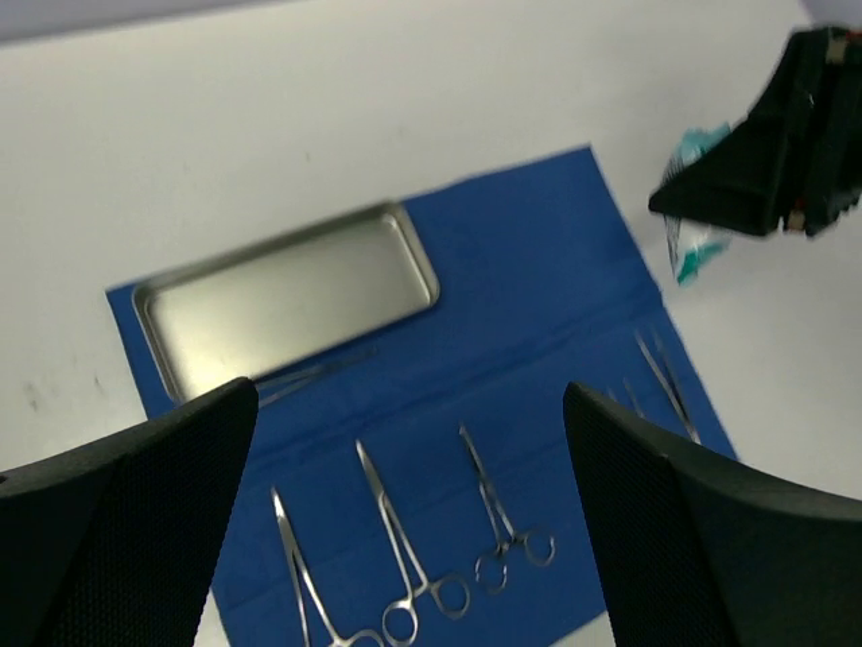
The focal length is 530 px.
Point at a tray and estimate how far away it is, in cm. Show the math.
Location: (249, 310)
Edge pixels: (150, 345), (425, 256)
Apparent span = sqrt((425 - 150)**2 + (345 - 256)**2) = 289 px
Actual span ~ 21.3 cm
Distance from the camera = focal length * actual span / apparent span = 530 * 21.3 / 289 = 39.1 cm
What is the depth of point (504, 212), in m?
0.454
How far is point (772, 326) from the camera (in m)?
0.495
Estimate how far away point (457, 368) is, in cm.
41.3
